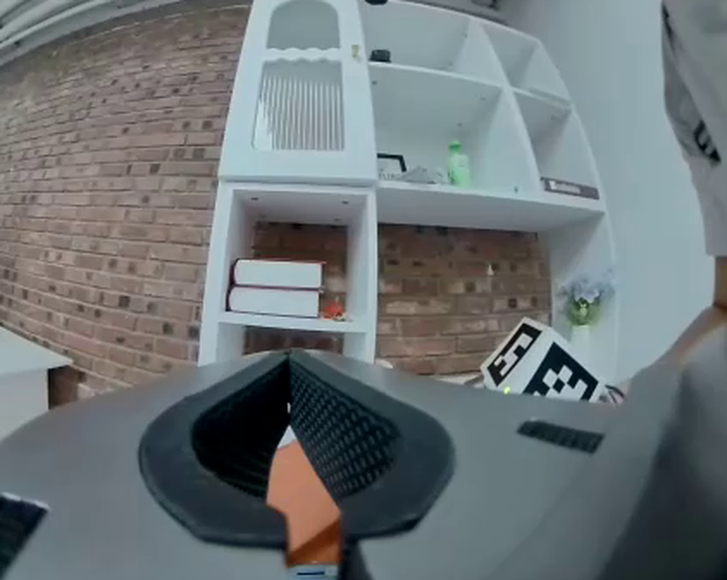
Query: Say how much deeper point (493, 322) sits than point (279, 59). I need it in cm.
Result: 46.2 cm
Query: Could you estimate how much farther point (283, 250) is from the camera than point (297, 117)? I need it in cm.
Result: 29.5 cm
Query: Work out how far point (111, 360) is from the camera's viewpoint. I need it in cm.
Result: 59.4 cm
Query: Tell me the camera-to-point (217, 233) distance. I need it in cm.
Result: 40.0 cm
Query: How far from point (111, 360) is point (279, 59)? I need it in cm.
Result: 101.8 cm
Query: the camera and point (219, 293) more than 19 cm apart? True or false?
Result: true
